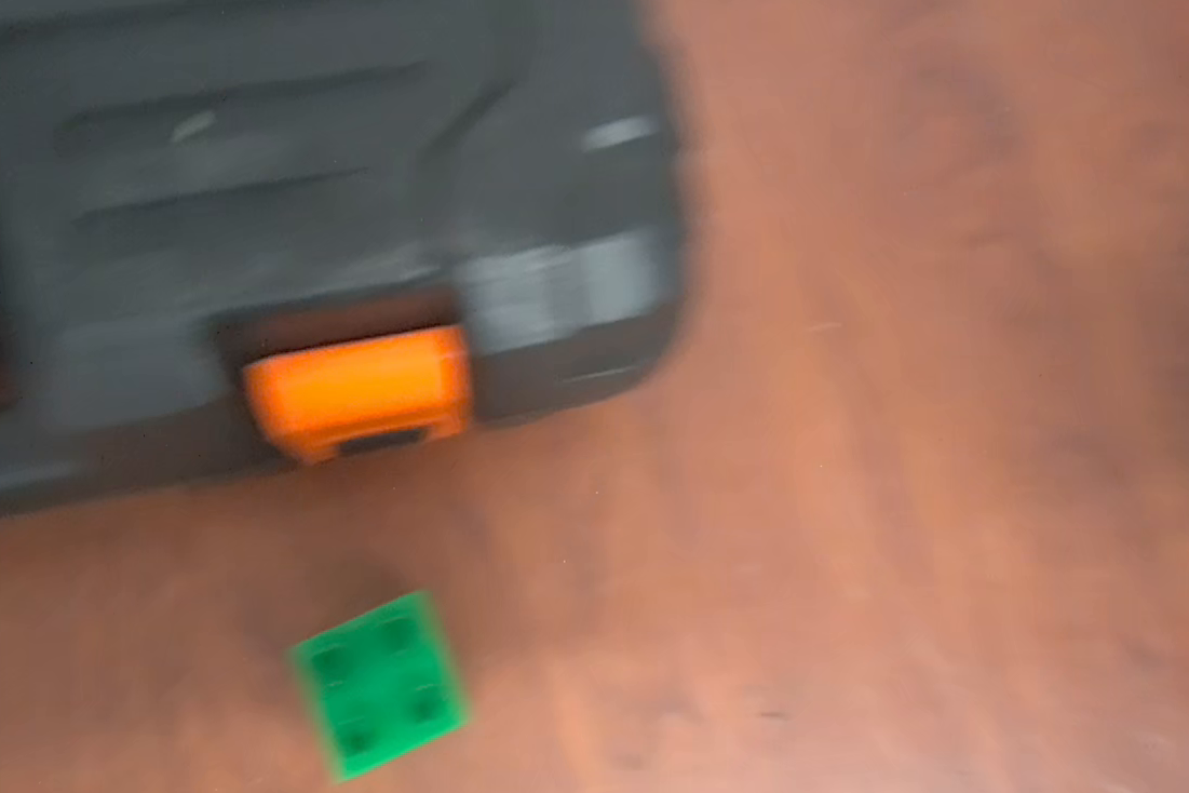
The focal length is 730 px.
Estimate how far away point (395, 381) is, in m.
0.138
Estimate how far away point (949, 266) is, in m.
0.220
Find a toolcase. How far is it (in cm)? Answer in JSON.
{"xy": [80, 84], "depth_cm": 12.6}
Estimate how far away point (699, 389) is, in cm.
20.9
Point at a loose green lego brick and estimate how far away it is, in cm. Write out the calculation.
Location: (382, 684)
Edge pixels: (311, 716), (450, 656)
Size in pixels = √((450 - 311)² + (716 - 656)²) = 151 px
True size ≈ 3.4 cm
Depth = focal length · true size / size in pixels = 730 · 3.4 / 151 = 16.4 cm
